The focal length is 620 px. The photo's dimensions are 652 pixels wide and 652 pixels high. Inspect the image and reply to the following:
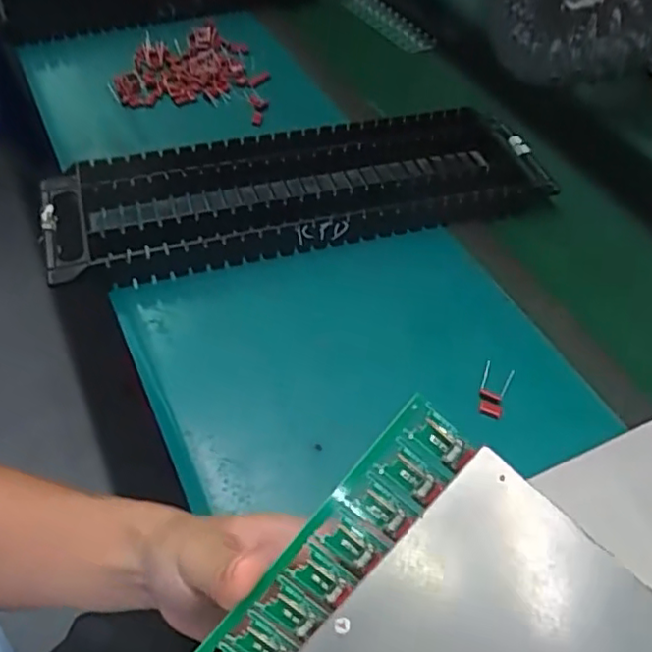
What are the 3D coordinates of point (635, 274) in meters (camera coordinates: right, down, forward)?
(0.274, -0.046, 0.551)

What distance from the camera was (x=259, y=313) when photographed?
52.9 cm

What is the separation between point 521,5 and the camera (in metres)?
0.661

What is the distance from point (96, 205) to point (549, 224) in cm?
41.7

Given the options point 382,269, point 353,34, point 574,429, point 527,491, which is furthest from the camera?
point 353,34

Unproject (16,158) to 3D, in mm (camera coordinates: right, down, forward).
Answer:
(-762, -412, 1533)

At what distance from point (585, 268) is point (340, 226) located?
22.4 cm

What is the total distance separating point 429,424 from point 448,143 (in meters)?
0.462

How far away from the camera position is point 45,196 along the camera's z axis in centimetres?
54.5

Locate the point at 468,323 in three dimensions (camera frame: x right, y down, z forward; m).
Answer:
(0.119, -0.002, 0.518)

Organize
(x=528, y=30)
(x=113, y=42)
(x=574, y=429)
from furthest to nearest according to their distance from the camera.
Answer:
(x=113, y=42) → (x=528, y=30) → (x=574, y=429)

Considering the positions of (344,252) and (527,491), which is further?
(344,252)

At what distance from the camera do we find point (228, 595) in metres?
0.230

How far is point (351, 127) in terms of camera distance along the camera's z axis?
2.026 ft

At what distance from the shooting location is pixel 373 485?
22.9 centimetres

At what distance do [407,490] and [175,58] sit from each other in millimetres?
645

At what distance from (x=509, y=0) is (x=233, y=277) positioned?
0.445 metres

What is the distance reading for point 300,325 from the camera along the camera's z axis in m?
0.528

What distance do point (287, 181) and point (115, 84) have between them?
249mm

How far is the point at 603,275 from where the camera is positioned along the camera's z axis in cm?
55.6

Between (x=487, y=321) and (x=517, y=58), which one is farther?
(x=517, y=58)

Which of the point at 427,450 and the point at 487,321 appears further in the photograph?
the point at 487,321

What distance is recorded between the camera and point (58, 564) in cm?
34.8
